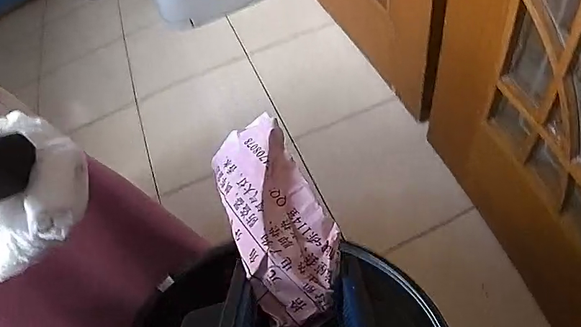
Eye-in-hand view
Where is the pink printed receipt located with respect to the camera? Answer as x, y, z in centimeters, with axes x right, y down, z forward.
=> (-0.4, 1.6, 11.8)
